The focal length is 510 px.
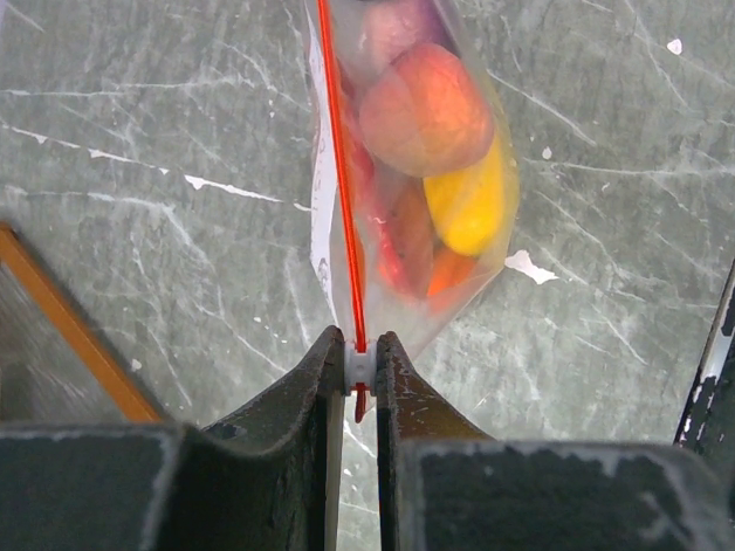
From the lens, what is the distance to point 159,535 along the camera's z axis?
0.102 ft

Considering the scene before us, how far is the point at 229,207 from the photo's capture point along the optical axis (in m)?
0.442

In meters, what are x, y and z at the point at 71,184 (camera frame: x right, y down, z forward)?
(-0.288, -0.089, 0.500)

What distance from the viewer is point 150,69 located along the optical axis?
47.3cm

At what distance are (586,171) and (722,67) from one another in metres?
0.106

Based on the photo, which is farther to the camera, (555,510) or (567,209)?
(567,209)

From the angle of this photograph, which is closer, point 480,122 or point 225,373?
point 480,122

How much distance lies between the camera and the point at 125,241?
0.478m

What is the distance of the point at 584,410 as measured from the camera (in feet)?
1.135

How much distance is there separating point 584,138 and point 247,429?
1.129 feet

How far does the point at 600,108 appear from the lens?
1.138 feet

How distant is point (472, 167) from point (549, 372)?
0.183 meters

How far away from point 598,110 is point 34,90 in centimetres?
53.3

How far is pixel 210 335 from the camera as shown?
0.445m

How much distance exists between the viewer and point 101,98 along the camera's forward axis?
1.612ft

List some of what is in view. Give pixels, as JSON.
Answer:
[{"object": "zipper", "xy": [344, 192]}]

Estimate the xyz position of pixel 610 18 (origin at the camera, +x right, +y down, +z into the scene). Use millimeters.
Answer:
(170, -180, 346)
